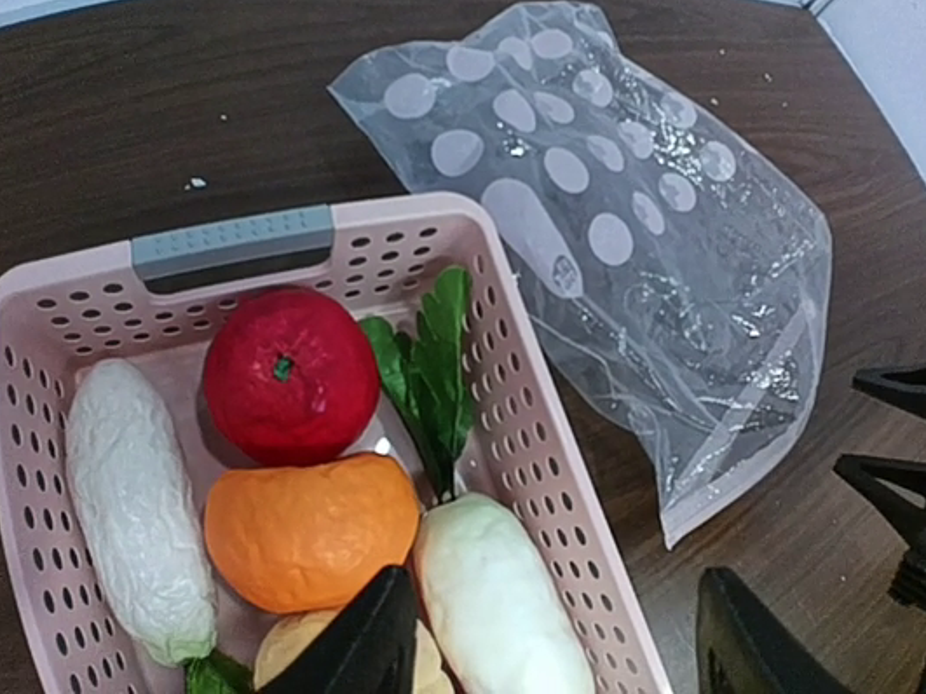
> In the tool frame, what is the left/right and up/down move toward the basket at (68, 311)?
left by 18.8 cm, up by 0.8 cm
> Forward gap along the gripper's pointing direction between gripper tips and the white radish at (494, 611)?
7.3 cm
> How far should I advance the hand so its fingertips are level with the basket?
9.2 cm
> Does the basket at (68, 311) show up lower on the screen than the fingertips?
no
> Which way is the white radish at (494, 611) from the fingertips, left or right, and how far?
left by 2.3 cm
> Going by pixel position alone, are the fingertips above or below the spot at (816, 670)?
above
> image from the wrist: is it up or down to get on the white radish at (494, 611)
down
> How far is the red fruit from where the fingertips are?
14.2 cm
